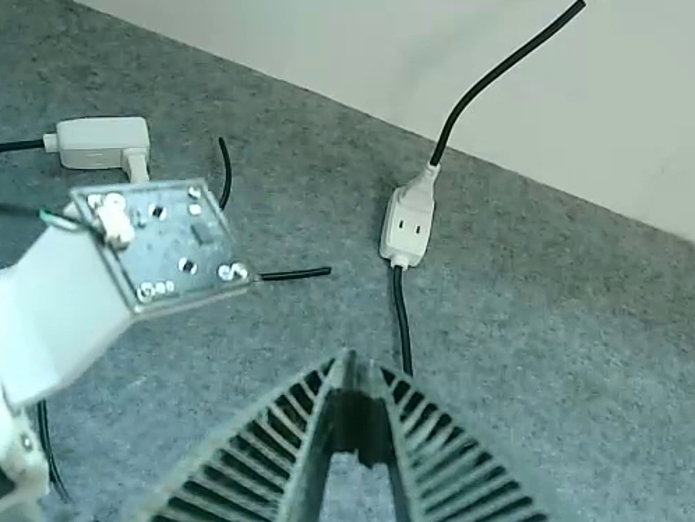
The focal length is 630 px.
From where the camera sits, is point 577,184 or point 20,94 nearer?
point 20,94

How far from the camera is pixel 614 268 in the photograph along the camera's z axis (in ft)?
1.64

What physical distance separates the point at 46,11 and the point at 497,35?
0.33m

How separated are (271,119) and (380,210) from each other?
4.32 inches

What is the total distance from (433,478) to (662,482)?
1.254ft

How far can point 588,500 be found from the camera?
0.38m

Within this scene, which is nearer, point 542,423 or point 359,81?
point 542,423

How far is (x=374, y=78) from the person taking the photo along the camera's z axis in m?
0.48

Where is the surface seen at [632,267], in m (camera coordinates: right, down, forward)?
(0.237, 0.005, 0.505)

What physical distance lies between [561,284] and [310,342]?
0.686 ft

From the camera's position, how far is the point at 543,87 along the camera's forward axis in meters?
0.45

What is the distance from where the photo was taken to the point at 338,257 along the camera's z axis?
0.43 m

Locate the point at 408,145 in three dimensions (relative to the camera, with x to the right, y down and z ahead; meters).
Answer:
(0.050, -0.094, 0.511)

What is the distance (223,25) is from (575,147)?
0.937ft

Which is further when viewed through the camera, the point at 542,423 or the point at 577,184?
the point at 577,184

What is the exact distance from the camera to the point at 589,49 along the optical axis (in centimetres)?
41.7

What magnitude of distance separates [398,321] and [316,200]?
0.11 meters

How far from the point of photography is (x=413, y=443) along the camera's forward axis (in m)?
0.10

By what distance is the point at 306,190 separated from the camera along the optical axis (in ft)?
1.51

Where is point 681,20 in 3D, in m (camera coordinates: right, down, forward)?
(0.211, -0.153, 0.382)

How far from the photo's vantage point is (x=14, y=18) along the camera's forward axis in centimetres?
47.3
